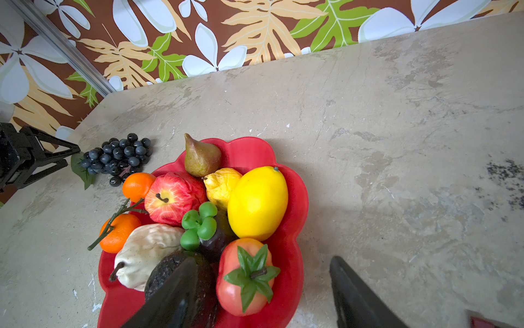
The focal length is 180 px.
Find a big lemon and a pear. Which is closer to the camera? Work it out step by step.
Big lemon: pixel (257, 205), depth ≈ 18.5 cm
Pear: pixel (202, 154), depth ≈ 24.6 cm
Compare the depths: 18.5 < 24.6
Closer: big lemon
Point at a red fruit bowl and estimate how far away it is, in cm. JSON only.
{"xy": [248, 153], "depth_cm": 26.6}
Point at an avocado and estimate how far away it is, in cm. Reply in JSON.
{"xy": [206, 302], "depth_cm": 16.3}
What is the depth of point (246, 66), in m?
0.498
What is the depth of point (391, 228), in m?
0.199
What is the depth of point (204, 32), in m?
0.493
